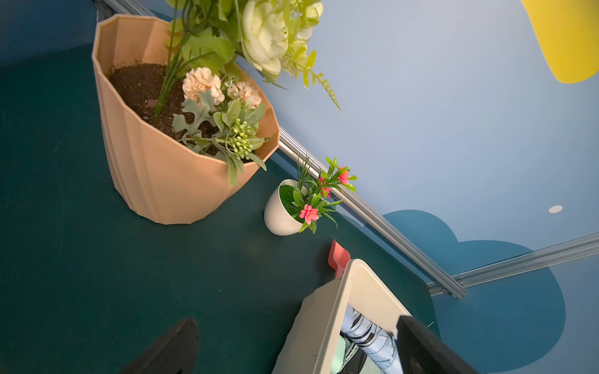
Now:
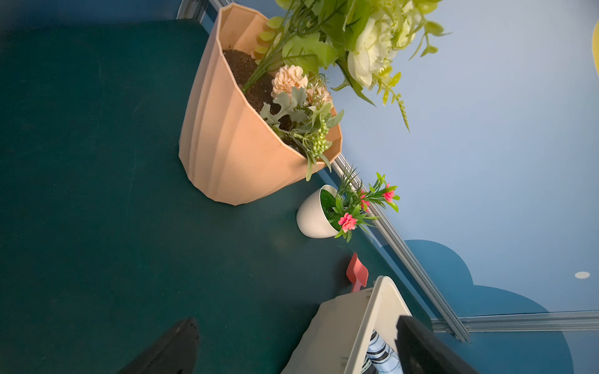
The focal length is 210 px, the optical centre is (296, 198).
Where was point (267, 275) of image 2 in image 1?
[238, 286]
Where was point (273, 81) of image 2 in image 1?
[183, 89]
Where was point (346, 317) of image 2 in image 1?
[320, 310]
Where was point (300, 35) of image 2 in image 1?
[194, 33]
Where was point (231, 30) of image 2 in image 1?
[130, 43]
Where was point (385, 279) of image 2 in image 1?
[354, 262]
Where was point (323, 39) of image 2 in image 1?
[216, 34]
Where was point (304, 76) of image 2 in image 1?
[214, 76]
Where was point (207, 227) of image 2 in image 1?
[161, 253]
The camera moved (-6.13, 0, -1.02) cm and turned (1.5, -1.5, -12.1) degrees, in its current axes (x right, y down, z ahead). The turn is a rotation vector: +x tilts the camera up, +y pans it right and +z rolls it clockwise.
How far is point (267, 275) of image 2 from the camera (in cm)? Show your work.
Match in image 1: (238, 286)
Lens distortion: small, but non-square pixels can throw off triangulation
Estimated depth ≈ 34.1 cm
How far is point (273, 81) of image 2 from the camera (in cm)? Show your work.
Match in image 1: (183, 89)
Lens distortion: small, but non-square pixels can throw off triangulation
Estimated depth ≈ 23.6 cm
